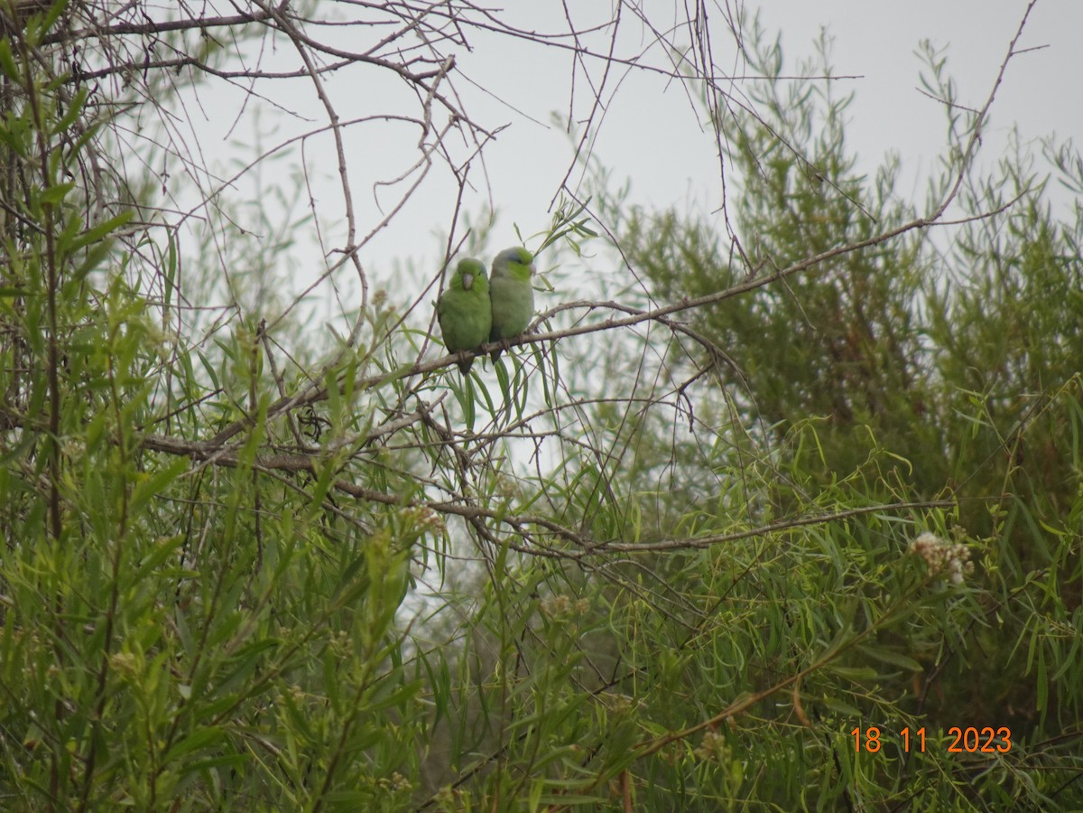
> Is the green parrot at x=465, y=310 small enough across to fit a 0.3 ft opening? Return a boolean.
true
